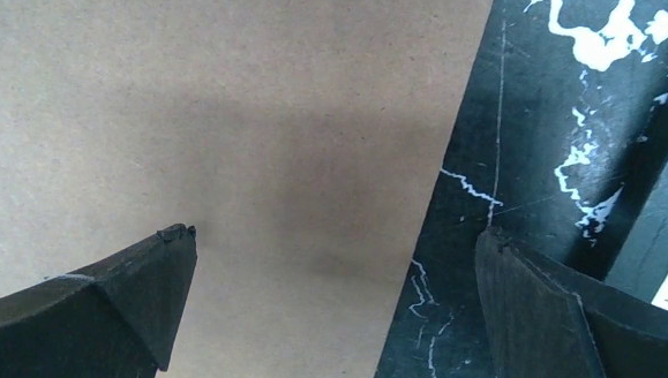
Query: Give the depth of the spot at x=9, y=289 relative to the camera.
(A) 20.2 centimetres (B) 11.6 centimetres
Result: (A)
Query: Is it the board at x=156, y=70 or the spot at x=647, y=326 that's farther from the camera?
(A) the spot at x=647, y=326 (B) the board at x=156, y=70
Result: (B)
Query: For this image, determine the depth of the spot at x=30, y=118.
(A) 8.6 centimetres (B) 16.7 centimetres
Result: (B)
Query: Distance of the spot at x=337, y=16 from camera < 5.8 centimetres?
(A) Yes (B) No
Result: (B)
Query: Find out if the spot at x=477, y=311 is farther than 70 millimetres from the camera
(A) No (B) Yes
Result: (B)
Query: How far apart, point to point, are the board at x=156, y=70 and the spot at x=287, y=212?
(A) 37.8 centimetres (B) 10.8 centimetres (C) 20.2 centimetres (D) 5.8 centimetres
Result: (D)
